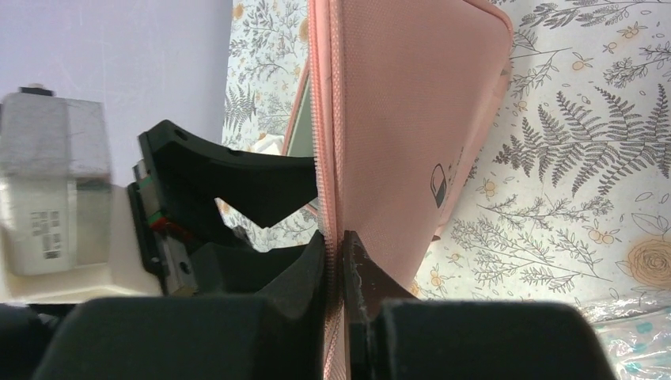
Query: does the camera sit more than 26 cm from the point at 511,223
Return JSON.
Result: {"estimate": true}
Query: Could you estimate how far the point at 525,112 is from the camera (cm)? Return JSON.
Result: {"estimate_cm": 35.1}
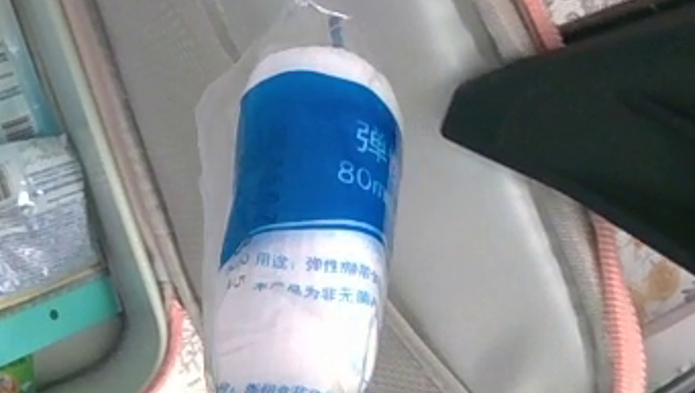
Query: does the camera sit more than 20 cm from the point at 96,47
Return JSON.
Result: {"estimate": true}
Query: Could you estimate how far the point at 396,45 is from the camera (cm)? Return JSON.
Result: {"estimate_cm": 19.2}
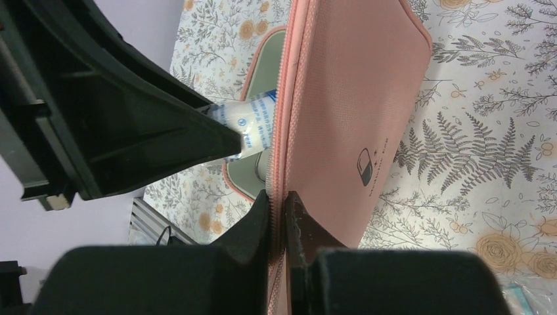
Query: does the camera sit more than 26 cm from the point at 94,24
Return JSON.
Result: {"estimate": false}
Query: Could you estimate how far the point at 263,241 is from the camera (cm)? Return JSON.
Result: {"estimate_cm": 8.2}
